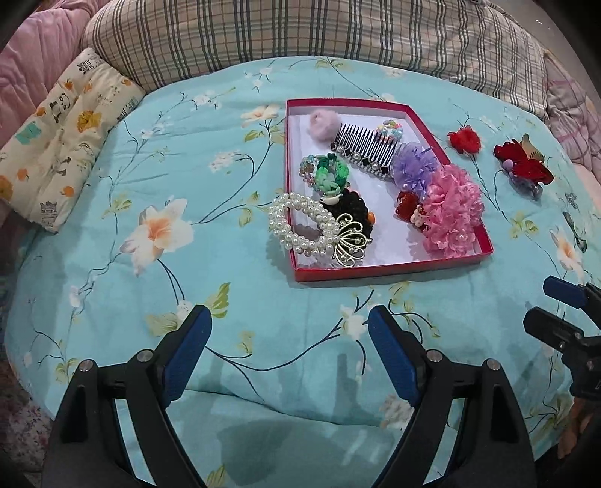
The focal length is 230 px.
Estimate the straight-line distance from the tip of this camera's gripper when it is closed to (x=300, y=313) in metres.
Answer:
0.05

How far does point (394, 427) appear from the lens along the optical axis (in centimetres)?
12.7

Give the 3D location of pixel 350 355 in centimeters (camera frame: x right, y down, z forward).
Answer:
(4.6, 8.2, 15.6)

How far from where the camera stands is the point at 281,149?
11.54 inches

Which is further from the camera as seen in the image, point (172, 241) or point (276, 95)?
point (276, 95)

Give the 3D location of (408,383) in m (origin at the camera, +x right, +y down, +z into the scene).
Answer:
(0.043, 0.049, 0.064)

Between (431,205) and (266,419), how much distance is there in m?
0.22

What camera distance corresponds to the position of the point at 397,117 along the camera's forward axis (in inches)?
12.71

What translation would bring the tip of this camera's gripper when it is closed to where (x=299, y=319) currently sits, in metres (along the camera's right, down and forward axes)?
(0.008, 0.023, 0.047)

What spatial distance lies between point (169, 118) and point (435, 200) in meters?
0.45

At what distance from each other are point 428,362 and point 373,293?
120mm

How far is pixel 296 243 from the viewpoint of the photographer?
181 millimetres

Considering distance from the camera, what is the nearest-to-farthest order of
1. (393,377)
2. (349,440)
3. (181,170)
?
(393,377) → (349,440) → (181,170)

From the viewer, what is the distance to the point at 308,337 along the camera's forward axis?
6.61 inches

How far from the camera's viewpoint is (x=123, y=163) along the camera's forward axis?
1.075 feet

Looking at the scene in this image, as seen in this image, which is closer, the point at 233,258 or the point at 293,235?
the point at 293,235

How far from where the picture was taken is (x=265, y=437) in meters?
0.12

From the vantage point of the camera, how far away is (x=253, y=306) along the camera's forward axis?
187 millimetres

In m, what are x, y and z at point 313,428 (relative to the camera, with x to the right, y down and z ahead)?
(0.017, 0.131, 0.127)

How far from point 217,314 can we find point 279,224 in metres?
0.09

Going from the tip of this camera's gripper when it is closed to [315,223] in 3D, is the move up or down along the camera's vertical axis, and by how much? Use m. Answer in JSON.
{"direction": "up", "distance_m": 0.057}

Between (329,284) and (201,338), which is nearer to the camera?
(201,338)

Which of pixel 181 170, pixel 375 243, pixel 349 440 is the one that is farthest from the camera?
pixel 181 170

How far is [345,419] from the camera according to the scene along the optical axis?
0.13 m

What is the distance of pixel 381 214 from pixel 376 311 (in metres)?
0.15

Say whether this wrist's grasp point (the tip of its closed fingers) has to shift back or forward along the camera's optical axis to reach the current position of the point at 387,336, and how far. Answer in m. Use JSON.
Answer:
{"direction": "back", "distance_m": 0.041}

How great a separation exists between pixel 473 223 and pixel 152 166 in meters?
0.44
